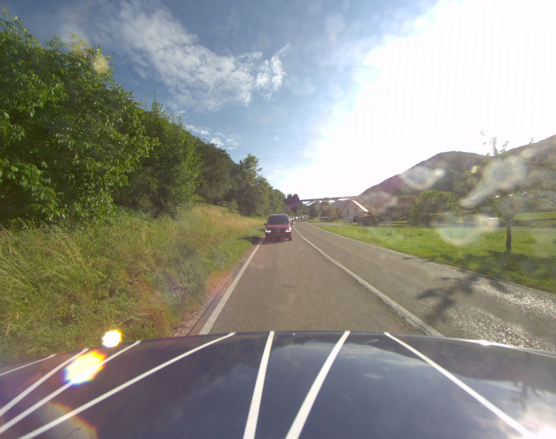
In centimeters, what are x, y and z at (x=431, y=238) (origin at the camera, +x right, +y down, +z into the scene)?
(1239, 154, 1832)

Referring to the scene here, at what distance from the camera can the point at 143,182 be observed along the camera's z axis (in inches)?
482

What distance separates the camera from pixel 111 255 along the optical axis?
18.9 ft

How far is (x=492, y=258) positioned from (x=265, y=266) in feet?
31.2

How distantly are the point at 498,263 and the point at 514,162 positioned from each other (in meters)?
7.89

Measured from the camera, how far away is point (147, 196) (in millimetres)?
12803

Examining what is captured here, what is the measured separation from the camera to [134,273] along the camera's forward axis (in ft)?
17.4

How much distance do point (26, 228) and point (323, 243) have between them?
12.0m

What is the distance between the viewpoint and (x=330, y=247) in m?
11.7

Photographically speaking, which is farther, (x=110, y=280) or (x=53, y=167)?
(x=53, y=167)

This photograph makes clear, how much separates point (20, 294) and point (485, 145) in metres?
19.5

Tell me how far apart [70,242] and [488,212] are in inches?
752

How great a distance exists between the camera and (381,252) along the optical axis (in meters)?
9.73

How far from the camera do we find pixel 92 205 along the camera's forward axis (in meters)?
7.28

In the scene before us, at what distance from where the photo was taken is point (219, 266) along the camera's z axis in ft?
23.2

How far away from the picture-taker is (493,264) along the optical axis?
818cm

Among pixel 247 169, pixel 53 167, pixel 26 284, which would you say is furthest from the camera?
pixel 247 169

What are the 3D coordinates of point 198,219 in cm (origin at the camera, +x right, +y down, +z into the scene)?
(-665, 5, 1827)

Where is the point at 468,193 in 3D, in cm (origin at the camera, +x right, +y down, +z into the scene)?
(1116, -150, 1342)

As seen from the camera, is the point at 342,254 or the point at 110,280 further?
the point at 342,254

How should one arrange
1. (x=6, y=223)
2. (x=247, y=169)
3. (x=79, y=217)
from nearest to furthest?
(x=6, y=223) < (x=79, y=217) < (x=247, y=169)

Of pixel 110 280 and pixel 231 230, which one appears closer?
pixel 110 280

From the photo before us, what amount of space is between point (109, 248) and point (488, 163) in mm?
18314
